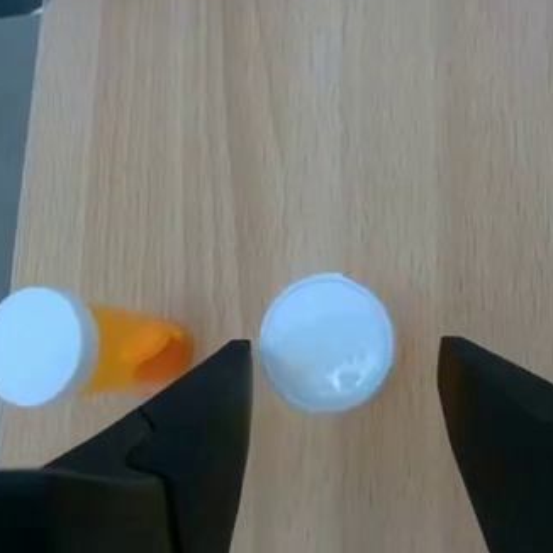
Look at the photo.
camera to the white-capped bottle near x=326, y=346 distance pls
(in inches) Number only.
4.1
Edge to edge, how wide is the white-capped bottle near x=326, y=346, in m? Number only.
0.026
